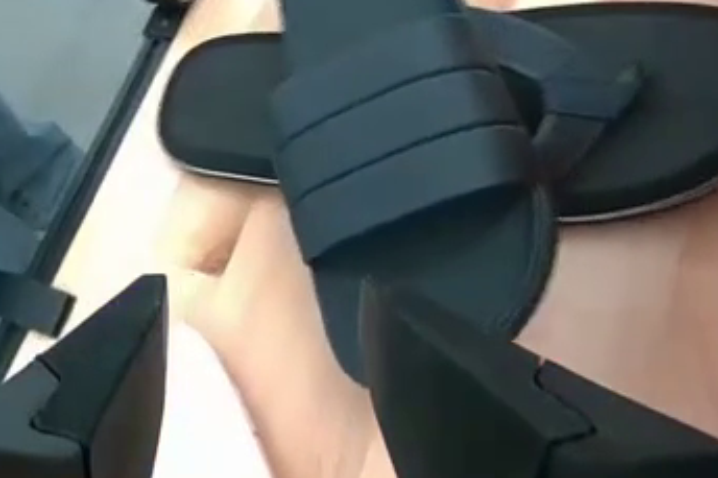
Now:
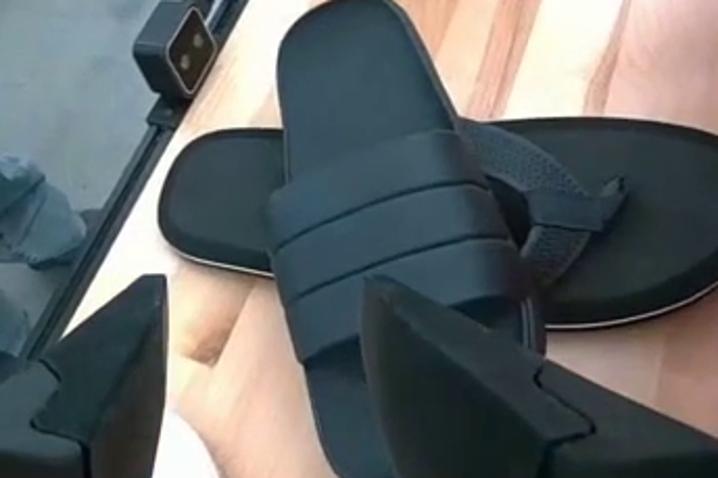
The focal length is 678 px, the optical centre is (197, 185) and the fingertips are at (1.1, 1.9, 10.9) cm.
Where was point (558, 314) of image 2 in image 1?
[572, 205]
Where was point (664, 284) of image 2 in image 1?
[686, 169]
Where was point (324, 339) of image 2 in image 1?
[330, 238]
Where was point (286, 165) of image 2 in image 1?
[288, 65]
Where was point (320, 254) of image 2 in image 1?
[324, 151]
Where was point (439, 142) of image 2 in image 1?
[446, 27]
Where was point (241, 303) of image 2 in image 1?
[245, 213]
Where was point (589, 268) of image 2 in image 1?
[606, 156]
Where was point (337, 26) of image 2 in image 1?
out of view
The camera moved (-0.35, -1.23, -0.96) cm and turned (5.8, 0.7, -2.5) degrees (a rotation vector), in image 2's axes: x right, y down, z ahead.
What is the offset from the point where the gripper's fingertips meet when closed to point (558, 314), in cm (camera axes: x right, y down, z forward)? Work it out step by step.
Same point in image 1: (572, 205)
Lens distortion: small
With the camera's turn undone = (572, 205) rotated by (-5.8, -0.7, 2.5) degrees = (562, 290)
Disparity in y = 290 - 314 = -24 px
Pixels from centre = 290 - 185 = 105 px
Depth = (focal length · move down - pixels from centre · move ahead) / disparity = (678 · (-1.23) - 105 · (-0.96)) / (-24) = (-833.94 - (-100.8)) / (-24) = -733.14 / (-24) = 30.5 cm
Right of the camera ≈ 16.4 cm
Down from the camera ≈ 5.9 cm
Offset = (right, down, depth) - fingertips = (16.4, 5.9, 30.5) - (1.1, 1.9, 10.9) = (15.3, 4.0, 19.6) cm
Would the fingertips close on that exact spot? no
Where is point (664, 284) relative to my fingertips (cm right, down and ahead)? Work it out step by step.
Same point in image 1: (686, 169)
Lens distortion: small, but the parallax is too slight for a reliable depth
Estimated depth ≈ 28.3 cm
Right of the camera ≈ 19.8 cm
Down from the camera ≈ 4.2 cm
Offset = (right, down, depth) - fingertips = (19.8, 4.2, 28.3) - (1.1, 1.9, 10.9) = (18.7, 2.3, 17.4) cm
Would the fingertips close on that exact spot? no
